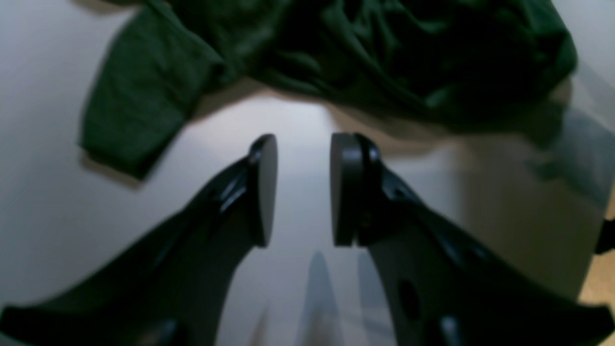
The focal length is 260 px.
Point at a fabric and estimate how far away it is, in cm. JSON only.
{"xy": [432, 60], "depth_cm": 18.0}
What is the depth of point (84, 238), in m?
0.153
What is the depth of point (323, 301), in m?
0.147
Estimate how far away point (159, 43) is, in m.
0.183
